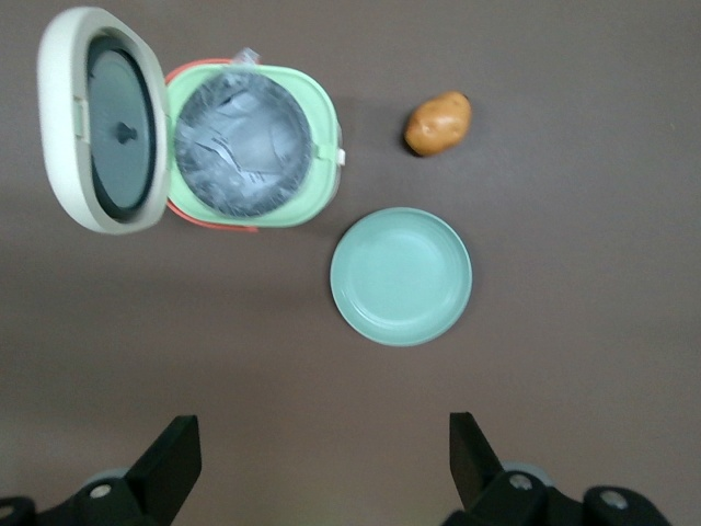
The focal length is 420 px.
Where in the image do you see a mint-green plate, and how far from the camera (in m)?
(402,275), 0.610 m

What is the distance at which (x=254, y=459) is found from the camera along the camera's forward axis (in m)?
0.68

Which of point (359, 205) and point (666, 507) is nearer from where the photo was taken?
point (359, 205)

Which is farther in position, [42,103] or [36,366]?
[36,366]

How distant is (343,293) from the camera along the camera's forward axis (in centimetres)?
61.0

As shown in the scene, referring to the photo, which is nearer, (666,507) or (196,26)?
(196,26)

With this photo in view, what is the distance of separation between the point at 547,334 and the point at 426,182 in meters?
0.29

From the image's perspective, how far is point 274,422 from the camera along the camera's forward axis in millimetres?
663

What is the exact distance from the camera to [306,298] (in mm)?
627

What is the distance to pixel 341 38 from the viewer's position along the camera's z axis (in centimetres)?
56.6

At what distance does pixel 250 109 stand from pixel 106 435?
23.39 inches

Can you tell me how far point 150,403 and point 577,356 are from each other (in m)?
0.66

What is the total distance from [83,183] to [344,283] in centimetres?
36.4

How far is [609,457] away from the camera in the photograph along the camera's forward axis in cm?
65.0

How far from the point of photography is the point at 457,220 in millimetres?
599

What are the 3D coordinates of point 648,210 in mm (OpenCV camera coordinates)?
(411, -74, 585)

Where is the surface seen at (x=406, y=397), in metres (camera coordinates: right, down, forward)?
(0.079, 0.205, 0.646)

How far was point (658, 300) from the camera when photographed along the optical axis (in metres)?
0.60
